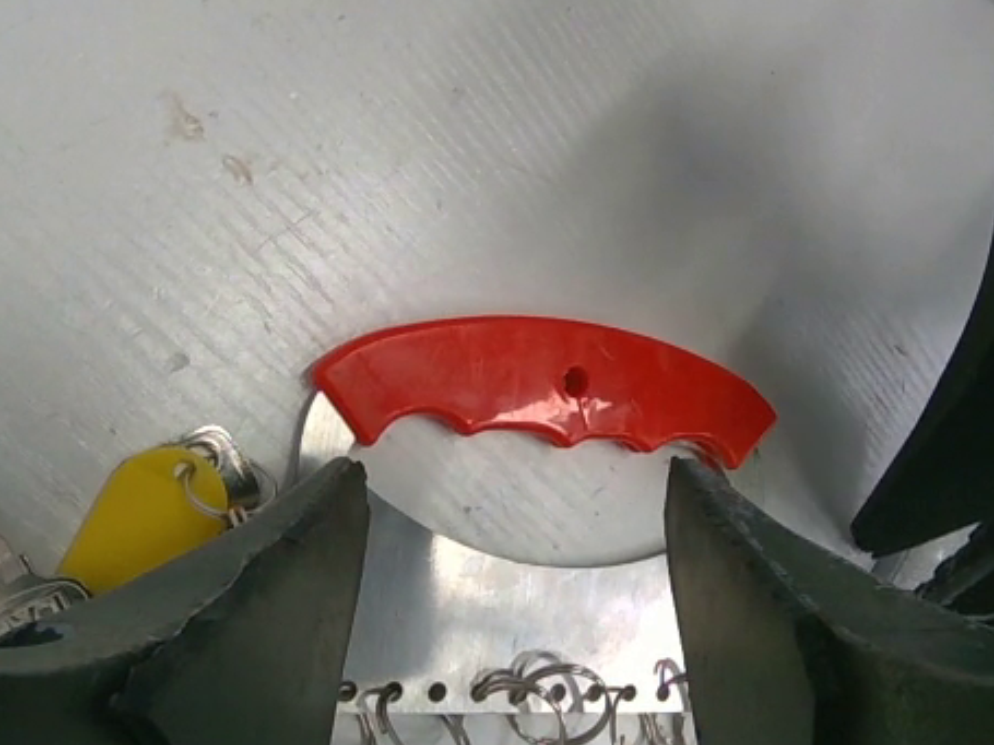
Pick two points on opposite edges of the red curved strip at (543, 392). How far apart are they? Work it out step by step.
Actual size ~ 2.7 cm
Edge pixels: (541, 435), (548, 317)
Size in the image = sqrt((548 - 541)**2 + (435 - 317)**2) = 118 px
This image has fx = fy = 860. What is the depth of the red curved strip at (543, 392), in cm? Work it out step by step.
Depth = focal length * actual size / size in the image = 860 * 2.7 / 118 = 19.7 cm
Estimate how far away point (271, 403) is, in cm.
17.4
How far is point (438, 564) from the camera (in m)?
0.186
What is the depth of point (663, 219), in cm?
22.4
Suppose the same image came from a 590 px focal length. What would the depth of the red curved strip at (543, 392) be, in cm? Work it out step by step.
Depth = focal length * actual size / size in the image = 590 * 2.7 / 118 = 13.5 cm
